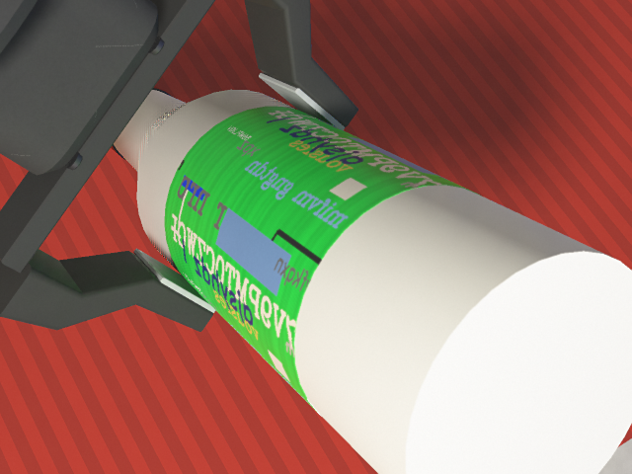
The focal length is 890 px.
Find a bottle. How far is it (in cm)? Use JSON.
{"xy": [389, 289], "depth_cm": 16.1}
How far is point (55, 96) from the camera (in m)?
0.20
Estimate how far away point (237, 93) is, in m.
0.26
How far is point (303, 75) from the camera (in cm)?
23.6
